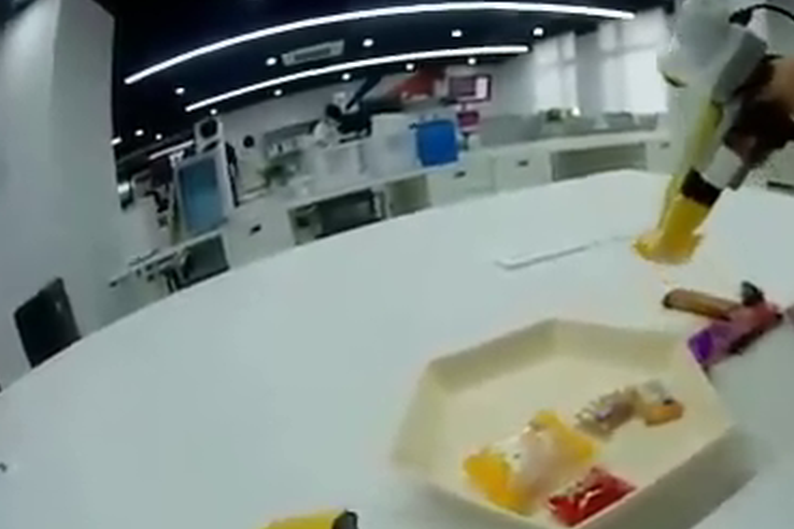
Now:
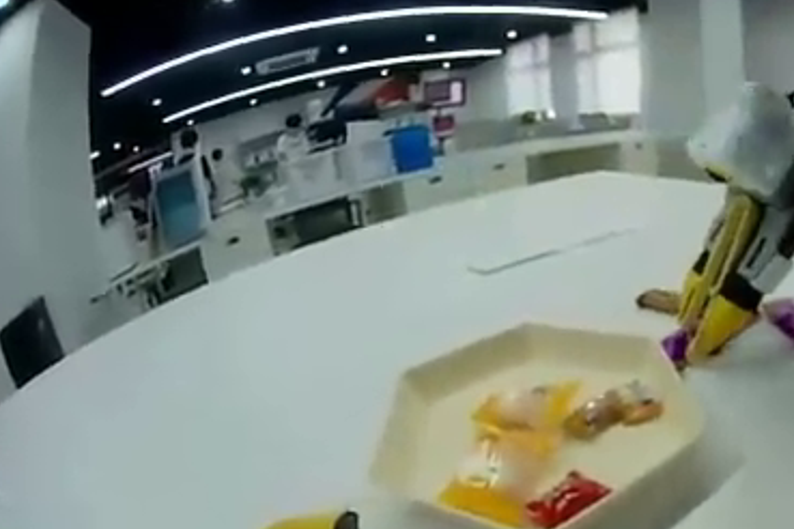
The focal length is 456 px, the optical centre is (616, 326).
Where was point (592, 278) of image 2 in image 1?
[618, 276]
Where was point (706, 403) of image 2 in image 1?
[729, 403]
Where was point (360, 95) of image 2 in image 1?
[385, 89]
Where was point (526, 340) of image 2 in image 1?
[551, 336]
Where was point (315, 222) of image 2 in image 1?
[338, 213]
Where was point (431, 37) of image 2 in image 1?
[457, 33]
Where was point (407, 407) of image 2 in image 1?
[430, 398]
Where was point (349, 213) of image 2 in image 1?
[372, 205]
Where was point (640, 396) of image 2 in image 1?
[661, 396]
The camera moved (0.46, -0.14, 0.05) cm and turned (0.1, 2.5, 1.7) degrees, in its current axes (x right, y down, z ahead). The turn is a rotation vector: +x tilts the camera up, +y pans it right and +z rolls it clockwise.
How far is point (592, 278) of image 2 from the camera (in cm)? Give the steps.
Match in image 1: (618, 276)
Lens distortion: small
Corrected for the turn = (618, 276) rotated by (-0.1, -2.5, -1.7) degrees = (597, 277)
Parallax in x = 597 - 592 = 5 px, too small to triangulate
Estimated depth ~ 57.2 cm
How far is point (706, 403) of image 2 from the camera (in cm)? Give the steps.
Match in image 1: (729, 403)
Lens distortion: small
Corrected for the turn = (729, 403) rotated by (-0.1, -2.5, -1.7) degrees = (710, 400)
Parallax in x = 710 - 706 = 4 px, too small to triangulate
Estimated depth ~ 33.3 cm
